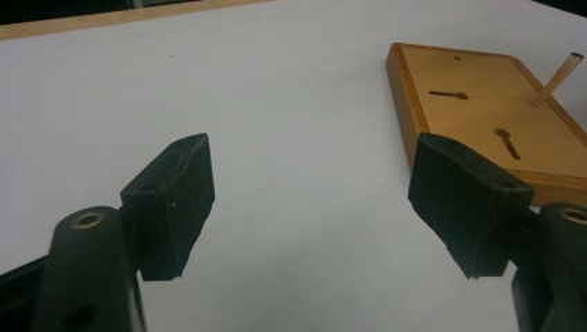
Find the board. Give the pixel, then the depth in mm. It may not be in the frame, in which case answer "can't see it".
column 486, row 116, 218 mm
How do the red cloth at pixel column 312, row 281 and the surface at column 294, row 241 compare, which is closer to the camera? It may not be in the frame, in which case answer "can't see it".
can't see it
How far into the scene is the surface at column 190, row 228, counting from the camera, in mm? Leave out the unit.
86
